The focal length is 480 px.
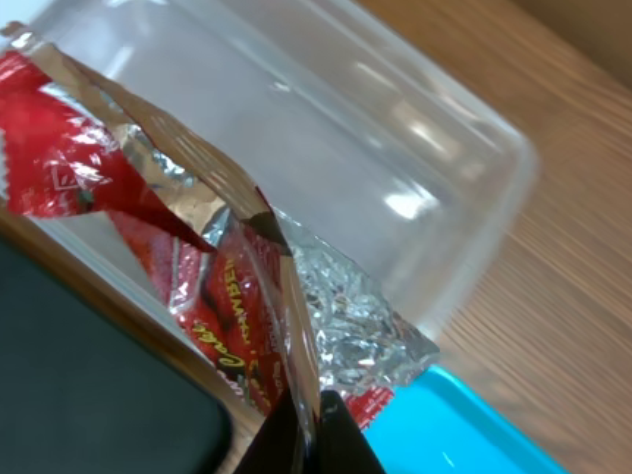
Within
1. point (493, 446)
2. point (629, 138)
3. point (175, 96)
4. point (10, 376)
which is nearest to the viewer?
point (10, 376)

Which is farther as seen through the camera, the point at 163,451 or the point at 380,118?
the point at 380,118

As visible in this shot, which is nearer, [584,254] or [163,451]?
[163,451]

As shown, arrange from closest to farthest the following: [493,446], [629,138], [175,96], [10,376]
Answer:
[10,376]
[493,446]
[175,96]
[629,138]

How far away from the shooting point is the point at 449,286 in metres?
0.34

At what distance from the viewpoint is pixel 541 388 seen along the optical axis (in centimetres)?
32.9

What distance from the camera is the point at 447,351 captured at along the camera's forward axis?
0.33 meters

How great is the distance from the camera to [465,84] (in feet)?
1.21

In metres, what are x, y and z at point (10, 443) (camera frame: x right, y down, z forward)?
(-0.187, 0.127, 0.286)

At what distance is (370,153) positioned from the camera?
0.35m

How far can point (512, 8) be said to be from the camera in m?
0.38

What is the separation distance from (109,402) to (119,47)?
0.25 metres

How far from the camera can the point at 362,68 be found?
35.5cm

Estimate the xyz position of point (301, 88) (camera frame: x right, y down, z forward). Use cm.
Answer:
(-1.1, -10.8, 34.9)

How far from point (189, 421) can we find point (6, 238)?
17.1cm

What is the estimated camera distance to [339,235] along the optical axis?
1.090 ft

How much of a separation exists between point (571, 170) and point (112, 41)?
0.35 metres

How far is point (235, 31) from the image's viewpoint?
1.152 feet

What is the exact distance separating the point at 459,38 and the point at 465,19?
0.059 feet

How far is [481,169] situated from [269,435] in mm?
322

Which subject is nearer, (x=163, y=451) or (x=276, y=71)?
(x=163, y=451)

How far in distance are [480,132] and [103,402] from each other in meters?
0.32

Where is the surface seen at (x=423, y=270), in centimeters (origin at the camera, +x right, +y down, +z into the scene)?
(7.5, 2.4, 33.6)
